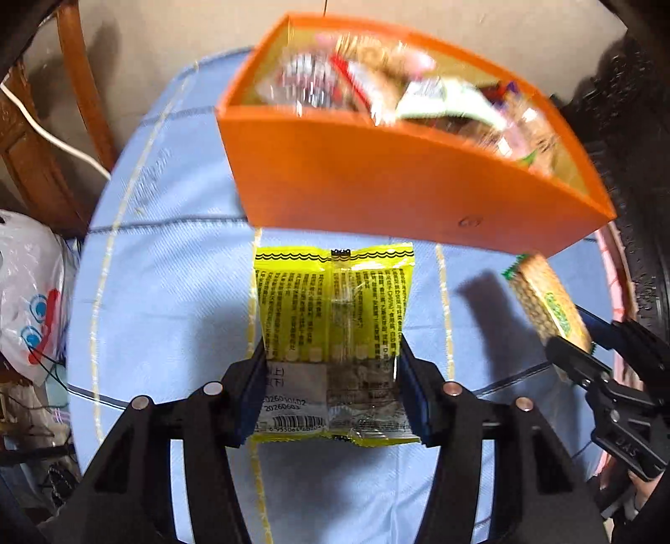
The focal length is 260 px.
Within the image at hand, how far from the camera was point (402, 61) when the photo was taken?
0.16m

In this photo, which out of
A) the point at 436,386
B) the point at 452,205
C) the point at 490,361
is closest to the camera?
the point at 436,386

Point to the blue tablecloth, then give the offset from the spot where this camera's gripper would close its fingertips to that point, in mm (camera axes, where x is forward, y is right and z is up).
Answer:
[167, 293], offset (43, -130, 21)

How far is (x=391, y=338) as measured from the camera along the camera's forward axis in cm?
10.7

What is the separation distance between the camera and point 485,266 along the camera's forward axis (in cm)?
21.8

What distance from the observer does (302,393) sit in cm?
9.9

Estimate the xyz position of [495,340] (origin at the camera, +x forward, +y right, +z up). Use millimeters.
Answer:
(196, 149, -59)

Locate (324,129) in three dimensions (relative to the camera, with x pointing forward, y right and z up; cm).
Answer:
(10.6, -0.4, 6.9)

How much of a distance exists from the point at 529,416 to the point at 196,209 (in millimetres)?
255

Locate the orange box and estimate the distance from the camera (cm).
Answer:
[398,184], 14.3 cm

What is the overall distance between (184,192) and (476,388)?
0.31m

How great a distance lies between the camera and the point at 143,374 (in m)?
0.15

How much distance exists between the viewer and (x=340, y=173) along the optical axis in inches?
5.43

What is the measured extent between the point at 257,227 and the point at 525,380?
0.952ft

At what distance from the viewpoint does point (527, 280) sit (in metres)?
0.13

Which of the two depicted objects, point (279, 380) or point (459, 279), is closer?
point (279, 380)

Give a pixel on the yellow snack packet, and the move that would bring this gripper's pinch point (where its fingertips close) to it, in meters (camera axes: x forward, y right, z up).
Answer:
[335,318], offset (-0.021, 0.002, 0.017)

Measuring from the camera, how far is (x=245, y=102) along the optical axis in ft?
0.36

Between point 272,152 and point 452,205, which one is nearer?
point 272,152

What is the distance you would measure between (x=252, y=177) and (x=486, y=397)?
0.822 ft
